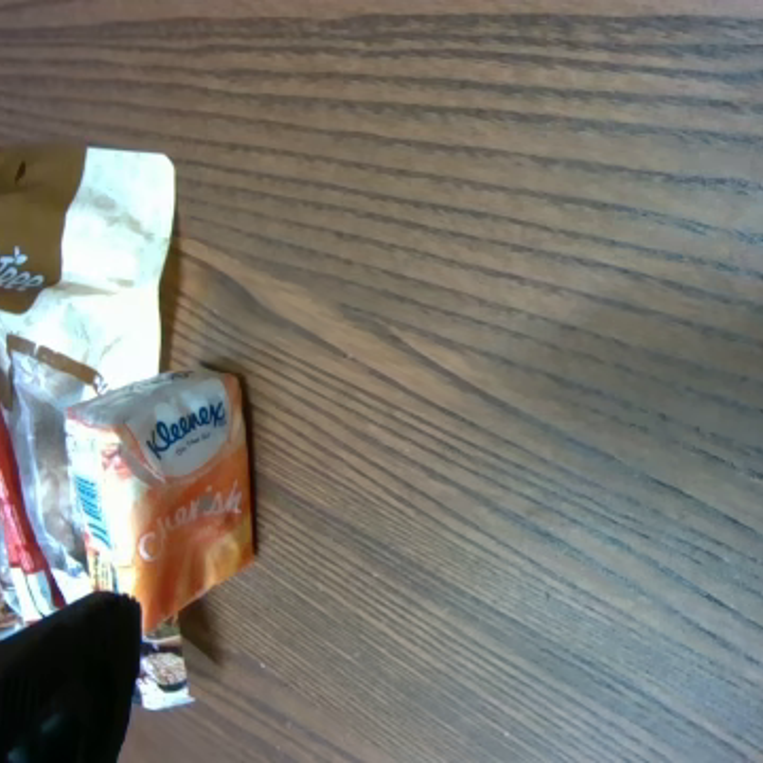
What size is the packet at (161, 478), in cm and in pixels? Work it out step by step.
Physical size ≈ 7.7 cm
Edge pixels: (148, 380), (179, 609)
Apparent size = √((179 - 148)² + (609 - 380)²) = 231 px
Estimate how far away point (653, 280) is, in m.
0.16
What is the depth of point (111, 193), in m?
0.24
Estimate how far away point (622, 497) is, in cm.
17.7
